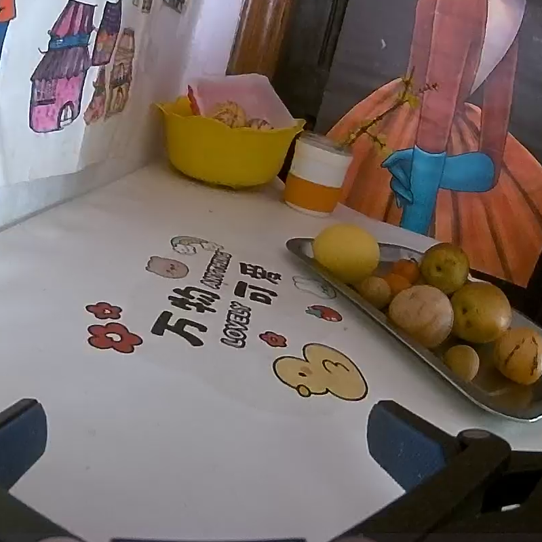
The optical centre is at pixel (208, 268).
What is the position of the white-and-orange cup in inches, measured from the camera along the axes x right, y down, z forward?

6.1, -6.4, 25.8

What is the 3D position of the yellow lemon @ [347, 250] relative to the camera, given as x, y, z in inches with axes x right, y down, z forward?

4.9, -1.1, 17.0

